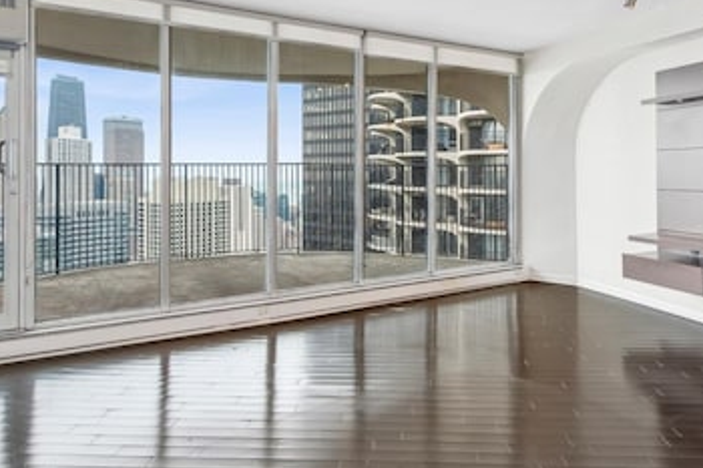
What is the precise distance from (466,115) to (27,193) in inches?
196

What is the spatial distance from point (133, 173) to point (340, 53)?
2.43m

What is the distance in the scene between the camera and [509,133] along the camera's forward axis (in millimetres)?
6622

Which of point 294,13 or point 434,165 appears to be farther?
point 434,165

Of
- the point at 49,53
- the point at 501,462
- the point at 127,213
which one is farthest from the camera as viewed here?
the point at 127,213

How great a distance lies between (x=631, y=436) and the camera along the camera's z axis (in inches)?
111

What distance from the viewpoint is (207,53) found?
4.99 metres

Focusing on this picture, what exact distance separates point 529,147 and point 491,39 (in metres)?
1.49

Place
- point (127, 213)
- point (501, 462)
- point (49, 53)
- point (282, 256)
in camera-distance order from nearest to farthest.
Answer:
point (501, 462) → point (49, 53) → point (127, 213) → point (282, 256)

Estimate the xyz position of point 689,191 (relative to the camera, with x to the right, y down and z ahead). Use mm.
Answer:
(3120, -400, 4652)

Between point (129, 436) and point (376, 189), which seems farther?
point (376, 189)

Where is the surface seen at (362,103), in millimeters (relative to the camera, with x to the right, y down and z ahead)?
(133, -1439, 5605)

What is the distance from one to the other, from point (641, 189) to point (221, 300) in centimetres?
441

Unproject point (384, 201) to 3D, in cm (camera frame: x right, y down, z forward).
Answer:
(42, -42, 640)

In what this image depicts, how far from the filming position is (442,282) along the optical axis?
20.3 feet

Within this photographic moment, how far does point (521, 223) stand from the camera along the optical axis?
22.0 feet

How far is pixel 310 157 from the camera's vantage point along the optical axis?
588cm

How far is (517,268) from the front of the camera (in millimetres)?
6781

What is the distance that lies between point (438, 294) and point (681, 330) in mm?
2440

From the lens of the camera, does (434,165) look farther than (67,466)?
Yes

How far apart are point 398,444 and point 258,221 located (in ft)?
12.4

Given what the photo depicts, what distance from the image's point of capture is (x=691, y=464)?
2538 millimetres

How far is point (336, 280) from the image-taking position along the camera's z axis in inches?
232
